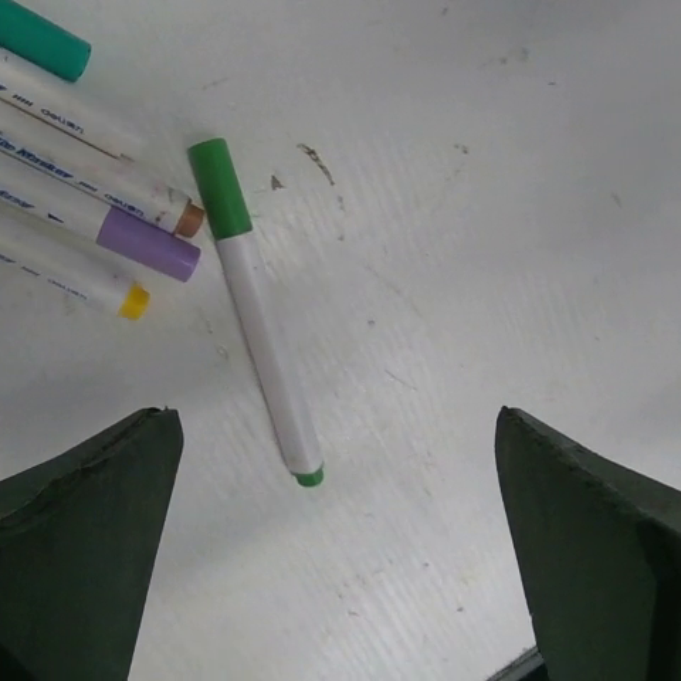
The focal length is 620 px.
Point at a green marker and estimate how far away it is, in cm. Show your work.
Pixel: (217, 180)
Edge pixels: (205, 141), (311, 486)
Apparent span = sqrt((311 - 205)**2 + (486 - 141)**2) = 361 px
Actual span ~ 12.3 cm
Distance from the camera = focal length * actual span / apparent span = 620 * 12.3 / 361 = 21.1 cm
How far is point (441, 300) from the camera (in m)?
0.24
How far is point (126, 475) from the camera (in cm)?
11.5
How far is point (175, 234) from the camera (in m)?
0.20
